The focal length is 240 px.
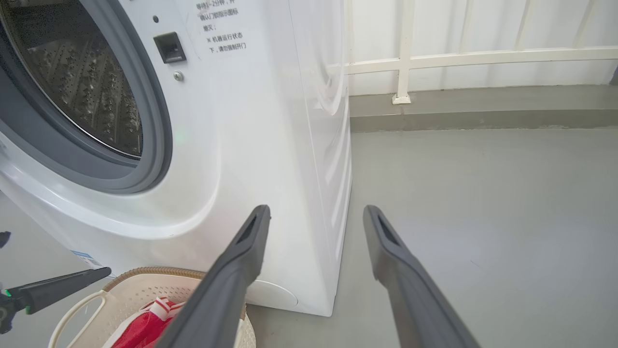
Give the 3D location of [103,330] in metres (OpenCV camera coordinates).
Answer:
(-0.347, 0.270, 0.387)

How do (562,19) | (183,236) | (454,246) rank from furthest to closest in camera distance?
(562,19) > (454,246) > (183,236)

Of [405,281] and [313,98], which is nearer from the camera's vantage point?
[405,281]

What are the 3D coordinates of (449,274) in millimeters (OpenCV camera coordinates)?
(283, 203, 469)

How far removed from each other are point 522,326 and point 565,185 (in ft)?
1.511

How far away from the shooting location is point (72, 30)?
0.422 m

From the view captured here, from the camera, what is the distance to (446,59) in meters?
0.843

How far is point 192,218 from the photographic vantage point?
332 millimetres

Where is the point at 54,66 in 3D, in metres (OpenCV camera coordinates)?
(-0.437, -0.183, 0.388)

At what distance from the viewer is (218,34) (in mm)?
159

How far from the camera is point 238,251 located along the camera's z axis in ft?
0.259

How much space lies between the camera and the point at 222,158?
0.759 ft

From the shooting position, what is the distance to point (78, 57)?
1.455 ft

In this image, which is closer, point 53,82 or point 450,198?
point 53,82

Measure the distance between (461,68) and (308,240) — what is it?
1.079 m

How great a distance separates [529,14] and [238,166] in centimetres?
110.2

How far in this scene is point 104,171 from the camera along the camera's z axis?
0.364 m

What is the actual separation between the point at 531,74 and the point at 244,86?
1283 mm

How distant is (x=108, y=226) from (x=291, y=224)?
0.350 metres

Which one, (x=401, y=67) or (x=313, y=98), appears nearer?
(x=313, y=98)

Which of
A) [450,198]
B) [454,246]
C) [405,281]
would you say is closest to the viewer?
[405,281]

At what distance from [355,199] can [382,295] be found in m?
0.282

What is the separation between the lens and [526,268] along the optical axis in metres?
0.450
